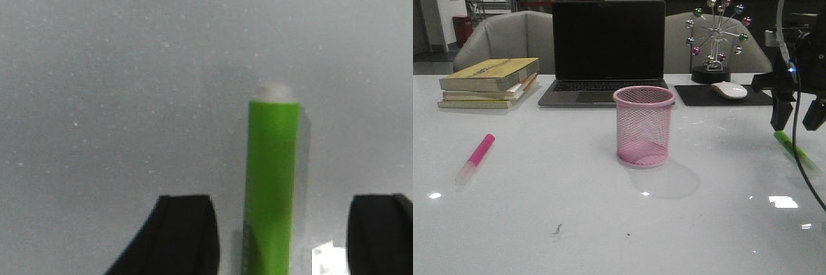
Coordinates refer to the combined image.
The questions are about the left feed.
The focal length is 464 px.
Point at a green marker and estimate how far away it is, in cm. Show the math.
Location: (271, 211)
Endpoints: (244, 214), (292, 216)
Size in the image = √((292 - 244)² + (216 - 214)²) = 48 px
True size ≈ 1.5 cm
Distance from the camera = focal length · true size / size in the image = 464 · 1.5 / 48 = 14.5 cm
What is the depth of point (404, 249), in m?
0.090
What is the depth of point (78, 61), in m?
0.155
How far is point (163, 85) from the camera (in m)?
0.156
